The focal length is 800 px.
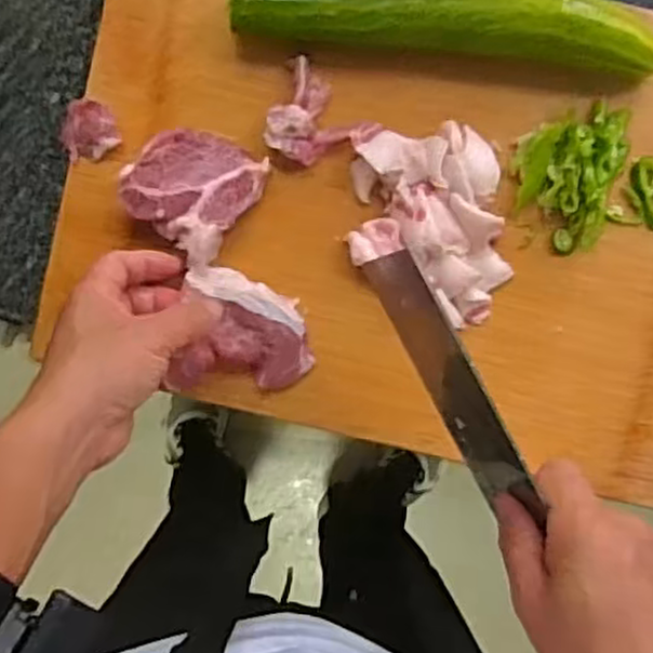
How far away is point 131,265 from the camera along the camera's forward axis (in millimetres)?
493

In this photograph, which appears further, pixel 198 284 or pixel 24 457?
pixel 198 284

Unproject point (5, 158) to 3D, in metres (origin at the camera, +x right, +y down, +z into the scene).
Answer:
(-0.216, -0.114, 0.543)

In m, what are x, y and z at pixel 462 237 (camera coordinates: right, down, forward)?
(0.087, -0.057, 0.504)

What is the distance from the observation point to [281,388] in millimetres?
525

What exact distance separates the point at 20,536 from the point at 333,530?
962mm

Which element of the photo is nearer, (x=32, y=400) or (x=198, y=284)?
(x=32, y=400)

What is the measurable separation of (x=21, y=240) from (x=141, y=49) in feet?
0.504

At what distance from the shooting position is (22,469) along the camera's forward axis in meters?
0.381

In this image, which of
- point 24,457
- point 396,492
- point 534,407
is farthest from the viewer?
point 396,492

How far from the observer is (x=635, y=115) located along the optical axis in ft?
1.692

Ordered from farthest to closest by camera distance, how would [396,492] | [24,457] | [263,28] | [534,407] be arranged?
[396,492] > [534,407] > [263,28] > [24,457]

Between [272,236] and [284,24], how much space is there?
0.429 feet

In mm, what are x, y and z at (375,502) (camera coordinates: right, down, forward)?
(80, 282, 1282)

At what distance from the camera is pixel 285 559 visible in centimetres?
136.3

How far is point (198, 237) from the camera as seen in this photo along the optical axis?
50.2 cm

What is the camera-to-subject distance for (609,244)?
1.705ft

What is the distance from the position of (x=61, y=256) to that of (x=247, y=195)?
13.0 cm

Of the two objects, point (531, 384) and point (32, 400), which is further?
point (531, 384)

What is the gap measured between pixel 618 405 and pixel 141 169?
1.138ft

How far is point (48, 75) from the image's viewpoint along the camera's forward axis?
536 millimetres

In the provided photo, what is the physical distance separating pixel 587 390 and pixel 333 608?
83.3cm

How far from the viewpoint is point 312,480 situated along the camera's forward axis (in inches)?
54.55
